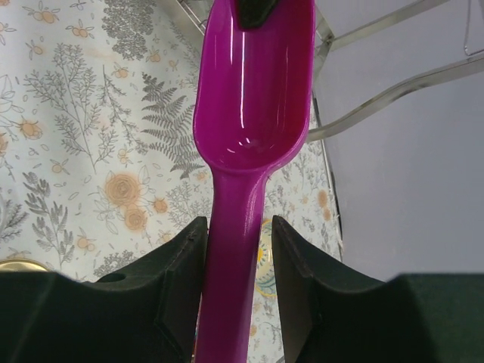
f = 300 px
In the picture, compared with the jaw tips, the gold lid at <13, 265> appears lower.
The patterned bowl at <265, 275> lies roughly 39 cm from the fingertips.
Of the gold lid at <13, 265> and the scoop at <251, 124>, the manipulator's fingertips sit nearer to the scoop.
